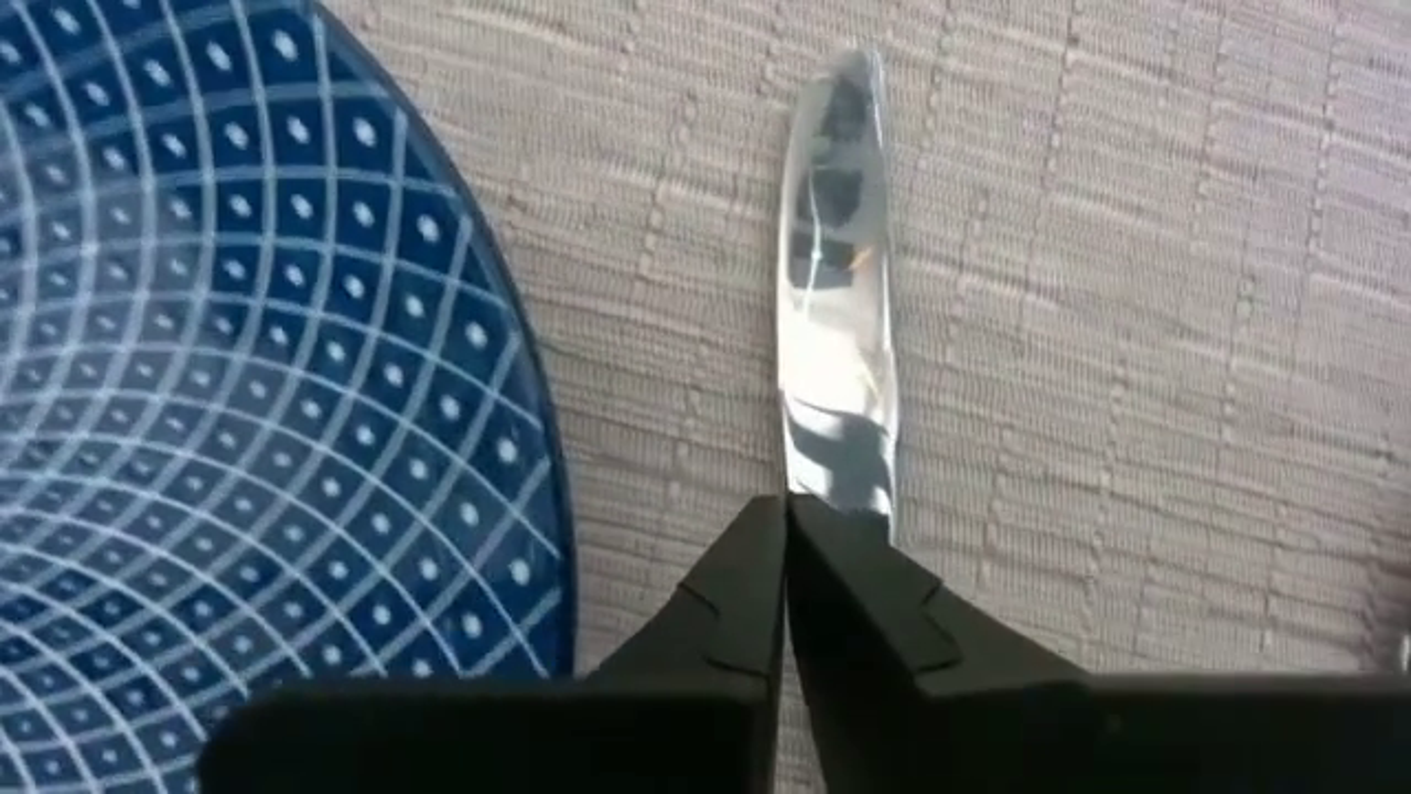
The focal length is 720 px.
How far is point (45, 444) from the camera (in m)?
0.100
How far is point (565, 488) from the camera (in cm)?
10.8
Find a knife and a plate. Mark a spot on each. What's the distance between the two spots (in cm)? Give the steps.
Knife: at (838, 287), depth: about 12.3 cm
Plate: at (243, 378), depth: about 10.3 cm
Gap across the image: about 9.1 cm
Depth gap = 12.3 - 10.3 = 2.0 cm
Total distance = sqrt(gap across the image^2 + depth gap^2) = sqrt(9.1^2 + 2.0^2) = 9.3 cm
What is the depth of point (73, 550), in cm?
9.9
